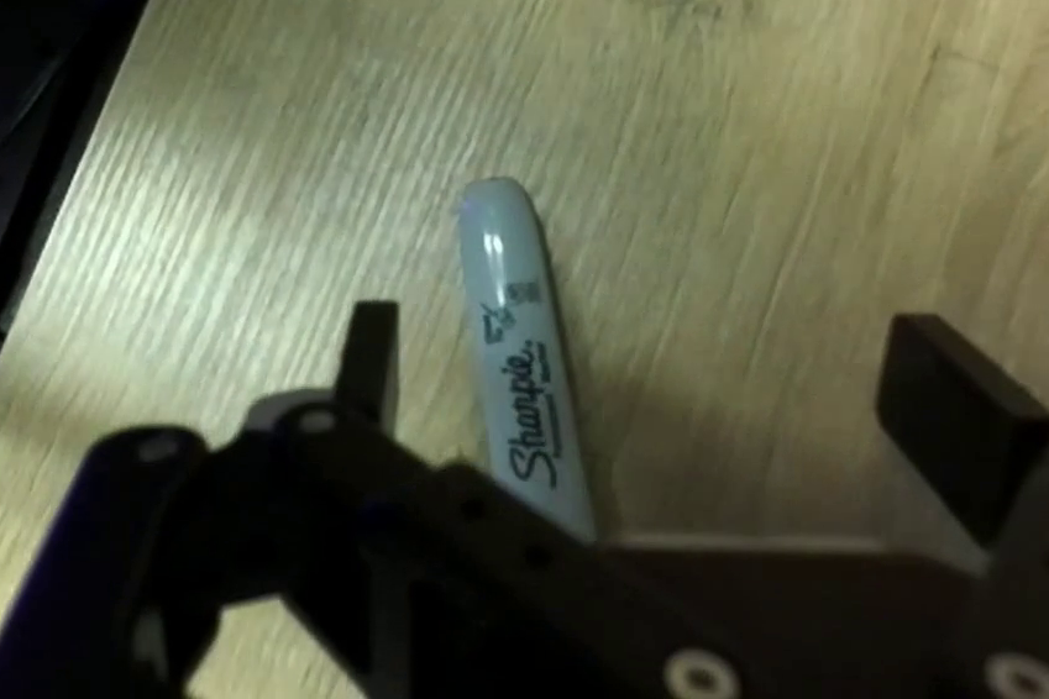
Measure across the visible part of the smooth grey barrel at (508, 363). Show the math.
Real size ≈ 2.1 cm
Endpoints: (476, 369), (563, 355)
Size in pixels = √((563 - 476)² + (369 - 355)²) = 88 px
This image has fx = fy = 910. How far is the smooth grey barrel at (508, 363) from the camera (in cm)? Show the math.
Distance from the camera = focal length · real size / size in pixels = 910 · 2.1 / 88 = 21.7 cm
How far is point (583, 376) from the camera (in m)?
0.223
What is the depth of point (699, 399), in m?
0.219
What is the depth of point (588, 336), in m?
0.223
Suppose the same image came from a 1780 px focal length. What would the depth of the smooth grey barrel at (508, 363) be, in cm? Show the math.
Distance from the camera = focal length · real size / size in pixels = 1780 · 2.1 / 88 = 42.5 cm
